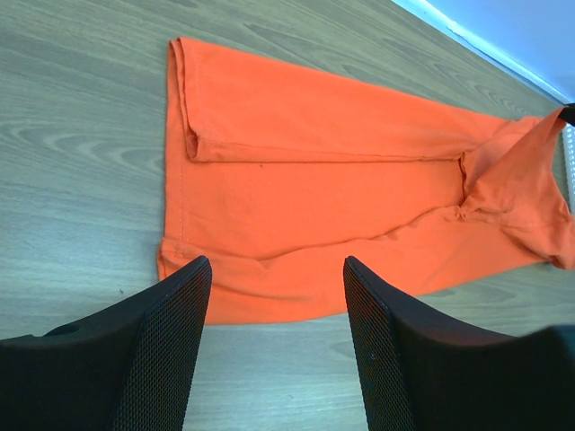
Q1. how far do I still have to push forward to be even with the t-shirt located at (x=314, y=189)
No need to be exact.
A1. About 17 cm

Q2. Estimate the left/right move needed to align the gripper with the t-shirt located at (x=314, y=189). No need to be exact.
A2. Right: 3 cm

